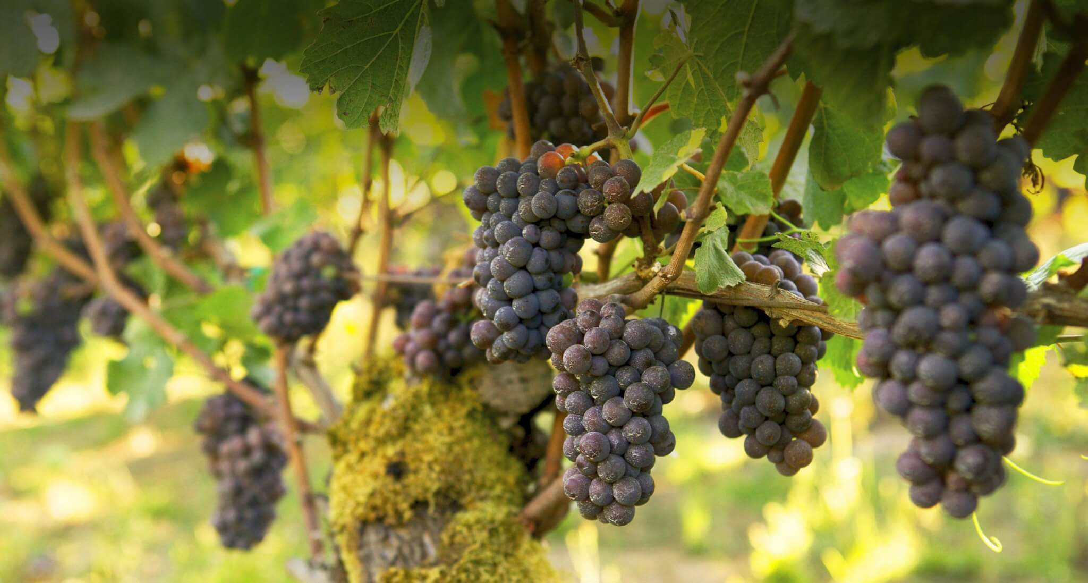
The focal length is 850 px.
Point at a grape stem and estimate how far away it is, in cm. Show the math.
Pixel: (713, 176)
Edge pixels: (637, 309), (791, 35)
Size in the image = √((791 - 637)² + (309 - 35)²) = 314 px
Physical size ≈ 14.6 cm
Distance = focal length · physical size / size in the image = 850 · 14.6 / 314 = 39.5 cm
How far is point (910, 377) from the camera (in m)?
0.34
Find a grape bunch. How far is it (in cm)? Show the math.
Pixel: (946, 298)
Edge pixels: (943, 89), (950, 514)
Size in the image = √((950 - 943)² + (514 - 89)²) = 425 px
Physical size ≈ 16.4 cm
Distance = focal length · physical size / size in the image = 850 · 16.4 / 425 = 32.8 cm
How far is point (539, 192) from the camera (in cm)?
44.6
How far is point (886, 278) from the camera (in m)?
0.34
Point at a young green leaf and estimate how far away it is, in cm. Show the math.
Pixel: (716, 263)
Edge pixels: (716, 230), (716, 289)
Size in the image = 289 - 230 = 59 px
Physical size ≈ 3.0 cm
Distance = focal length · physical size / size in the image = 850 · 3.0 / 59 = 43.2 cm
